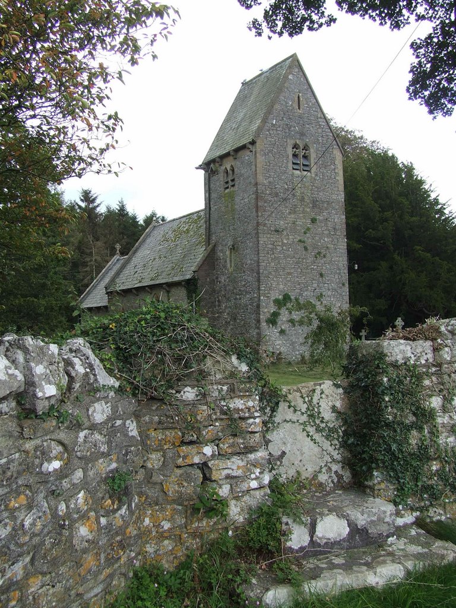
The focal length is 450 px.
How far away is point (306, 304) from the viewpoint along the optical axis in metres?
19.2

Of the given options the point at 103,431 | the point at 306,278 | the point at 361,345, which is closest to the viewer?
the point at 103,431

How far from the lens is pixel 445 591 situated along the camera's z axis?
338 cm

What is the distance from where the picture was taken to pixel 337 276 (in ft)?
66.1

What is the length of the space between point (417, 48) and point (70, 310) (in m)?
27.7

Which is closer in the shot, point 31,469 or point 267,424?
point 31,469

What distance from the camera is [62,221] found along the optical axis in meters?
8.80

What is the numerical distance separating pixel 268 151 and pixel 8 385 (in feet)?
60.5

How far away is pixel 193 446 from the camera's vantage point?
3.67 metres

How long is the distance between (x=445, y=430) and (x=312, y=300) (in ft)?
48.6

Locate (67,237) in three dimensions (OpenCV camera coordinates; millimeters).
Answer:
(-15025, -6193, 42438)

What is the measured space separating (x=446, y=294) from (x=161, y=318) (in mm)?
29706

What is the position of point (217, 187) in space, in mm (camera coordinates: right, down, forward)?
(-522, -5514, 21547)

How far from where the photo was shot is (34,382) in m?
2.58

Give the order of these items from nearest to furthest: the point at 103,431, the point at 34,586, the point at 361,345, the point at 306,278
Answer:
the point at 34,586, the point at 103,431, the point at 361,345, the point at 306,278

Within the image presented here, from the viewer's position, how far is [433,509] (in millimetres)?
4520

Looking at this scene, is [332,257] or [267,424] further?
[332,257]

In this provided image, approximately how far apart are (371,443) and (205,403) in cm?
181

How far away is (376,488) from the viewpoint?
436cm

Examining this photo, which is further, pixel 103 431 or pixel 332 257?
pixel 332 257

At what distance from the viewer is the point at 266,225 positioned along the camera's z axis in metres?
19.0

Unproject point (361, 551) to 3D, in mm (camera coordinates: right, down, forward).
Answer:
(1145, 2129, 3896)

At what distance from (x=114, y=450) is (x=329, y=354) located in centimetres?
1089
